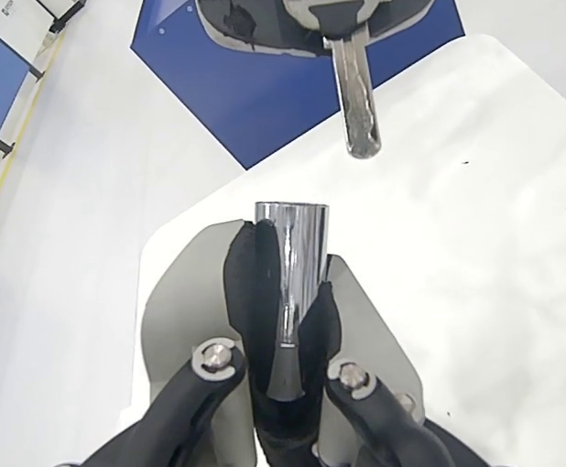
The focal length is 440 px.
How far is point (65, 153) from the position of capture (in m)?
3.178

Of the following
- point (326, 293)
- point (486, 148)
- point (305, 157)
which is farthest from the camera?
point (305, 157)

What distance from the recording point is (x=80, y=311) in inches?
76.09

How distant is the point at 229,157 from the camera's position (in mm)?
1913

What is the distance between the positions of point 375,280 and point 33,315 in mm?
2200

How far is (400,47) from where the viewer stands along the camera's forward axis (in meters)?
0.654

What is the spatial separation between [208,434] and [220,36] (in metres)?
0.092

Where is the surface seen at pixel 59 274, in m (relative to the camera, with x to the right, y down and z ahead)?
(-1.152, 0.209, 2.247)

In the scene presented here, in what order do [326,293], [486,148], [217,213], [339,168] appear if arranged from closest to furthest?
[326,293]
[486,148]
[339,168]
[217,213]

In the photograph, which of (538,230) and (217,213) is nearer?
(538,230)

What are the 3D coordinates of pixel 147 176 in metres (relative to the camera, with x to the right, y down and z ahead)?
(-0.683, -0.288, 2.256)

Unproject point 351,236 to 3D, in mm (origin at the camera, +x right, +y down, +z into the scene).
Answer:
(77, 4, 500)

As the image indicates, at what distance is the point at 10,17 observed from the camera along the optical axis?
5.074m

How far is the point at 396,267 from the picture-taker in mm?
443

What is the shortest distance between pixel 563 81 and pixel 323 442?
1.428m

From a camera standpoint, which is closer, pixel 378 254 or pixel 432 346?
pixel 432 346

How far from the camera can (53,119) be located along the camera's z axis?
3.846 meters

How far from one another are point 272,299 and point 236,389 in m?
0.030

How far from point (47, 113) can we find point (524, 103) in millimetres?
4495

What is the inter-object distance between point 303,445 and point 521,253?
0.342 meters

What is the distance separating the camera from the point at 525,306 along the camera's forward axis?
1.152 feet

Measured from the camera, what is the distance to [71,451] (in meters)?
1.465

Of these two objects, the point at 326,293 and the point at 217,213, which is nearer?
the point at 326,293
